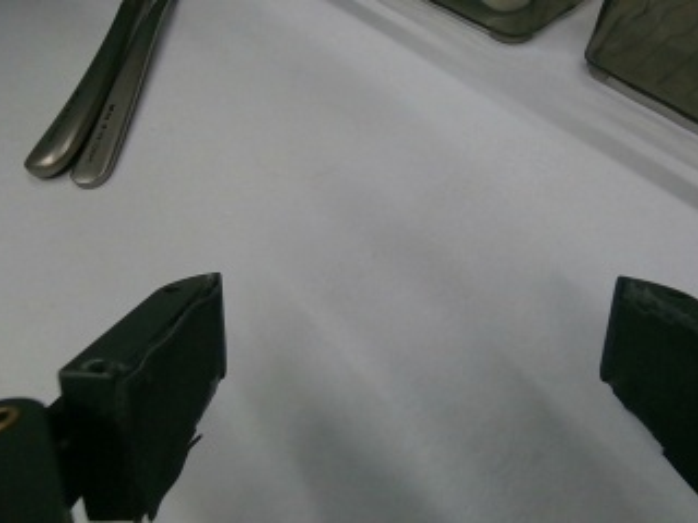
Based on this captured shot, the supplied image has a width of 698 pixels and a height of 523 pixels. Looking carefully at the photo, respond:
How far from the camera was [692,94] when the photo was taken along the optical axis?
150 mm

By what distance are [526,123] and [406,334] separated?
0.092m

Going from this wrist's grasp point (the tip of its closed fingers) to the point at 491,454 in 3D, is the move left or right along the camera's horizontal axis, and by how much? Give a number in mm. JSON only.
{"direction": "right", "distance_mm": 20}

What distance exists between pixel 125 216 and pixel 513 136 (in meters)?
0.133

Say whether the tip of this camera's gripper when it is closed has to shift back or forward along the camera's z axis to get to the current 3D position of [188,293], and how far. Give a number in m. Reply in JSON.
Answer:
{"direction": "back", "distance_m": 0.034}

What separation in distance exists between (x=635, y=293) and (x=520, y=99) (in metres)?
0.116

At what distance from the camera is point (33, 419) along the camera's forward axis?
0.056m

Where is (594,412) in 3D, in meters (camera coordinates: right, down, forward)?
(0.058, 0.036, 0.110)

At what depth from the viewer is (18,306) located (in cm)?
14.2

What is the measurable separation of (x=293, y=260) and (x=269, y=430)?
1.93 inches

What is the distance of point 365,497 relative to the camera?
0.344 feet

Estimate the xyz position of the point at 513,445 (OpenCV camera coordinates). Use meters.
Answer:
(0.038, 0.042, 0.108)

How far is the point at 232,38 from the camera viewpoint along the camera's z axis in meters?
0.210

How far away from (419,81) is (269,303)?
0.106 m

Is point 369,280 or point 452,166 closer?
point 369,280

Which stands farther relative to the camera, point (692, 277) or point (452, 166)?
point (452, 166)

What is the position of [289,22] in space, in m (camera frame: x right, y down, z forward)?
(-0.027, -0.107, 0.212)

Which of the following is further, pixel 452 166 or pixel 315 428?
pixel 452 166

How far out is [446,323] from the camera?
0.126m

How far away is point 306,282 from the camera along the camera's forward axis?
0.450ft

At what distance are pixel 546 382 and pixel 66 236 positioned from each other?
15.0 centimetres

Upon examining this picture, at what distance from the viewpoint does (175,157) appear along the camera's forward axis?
171mm

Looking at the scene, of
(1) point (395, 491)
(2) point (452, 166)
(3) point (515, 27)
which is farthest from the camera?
(3) point (515, 27)

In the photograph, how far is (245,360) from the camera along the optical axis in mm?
126

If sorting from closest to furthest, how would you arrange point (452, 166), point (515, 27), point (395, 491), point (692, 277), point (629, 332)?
point (629, 332) → point (395, 491) → point (692, 277) → point (452, 166) → point (515, 27)

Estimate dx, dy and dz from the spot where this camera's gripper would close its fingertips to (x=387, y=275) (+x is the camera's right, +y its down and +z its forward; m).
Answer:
(-0.002, -0.002, 0.024)

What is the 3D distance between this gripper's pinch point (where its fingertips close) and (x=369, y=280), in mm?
25
